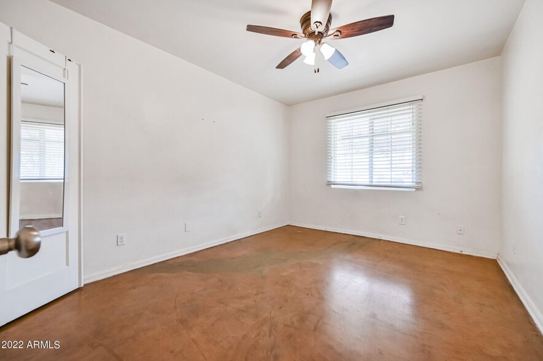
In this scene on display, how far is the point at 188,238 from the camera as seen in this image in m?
3.04

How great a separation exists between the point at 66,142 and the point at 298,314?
239 cm

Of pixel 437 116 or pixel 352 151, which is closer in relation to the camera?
pixel 437 116

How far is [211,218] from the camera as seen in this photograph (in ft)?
11.0

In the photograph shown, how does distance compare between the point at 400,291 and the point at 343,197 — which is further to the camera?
the point at 343,197

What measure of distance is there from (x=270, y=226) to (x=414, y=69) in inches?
133

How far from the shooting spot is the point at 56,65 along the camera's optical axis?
1.91 metres

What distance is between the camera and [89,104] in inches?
86.7

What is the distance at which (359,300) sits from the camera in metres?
1.89

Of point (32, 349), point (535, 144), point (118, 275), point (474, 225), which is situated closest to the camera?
point (32, 349)

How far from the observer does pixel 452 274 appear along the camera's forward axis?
2.37 meters

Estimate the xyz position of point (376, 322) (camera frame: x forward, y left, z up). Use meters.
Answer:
(1.60, -0.74, -1.00)

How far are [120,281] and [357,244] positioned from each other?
300 centimetres

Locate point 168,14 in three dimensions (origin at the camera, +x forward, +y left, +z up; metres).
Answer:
(2.13, 0.96, 1.54)

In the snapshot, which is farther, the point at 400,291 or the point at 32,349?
the point at 400,291

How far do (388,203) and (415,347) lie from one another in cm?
255

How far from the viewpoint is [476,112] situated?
2.94 m

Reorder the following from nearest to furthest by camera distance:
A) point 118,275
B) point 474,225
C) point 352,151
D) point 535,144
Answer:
point 535,144
point 118,275
point 474,225
point 352,151

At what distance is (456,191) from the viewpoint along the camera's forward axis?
310 cm

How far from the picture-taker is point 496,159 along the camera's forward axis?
9.28 ft

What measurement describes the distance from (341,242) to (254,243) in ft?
4.38

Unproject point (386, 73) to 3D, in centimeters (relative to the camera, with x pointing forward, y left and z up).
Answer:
(329, -165, 153)

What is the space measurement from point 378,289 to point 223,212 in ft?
7.54
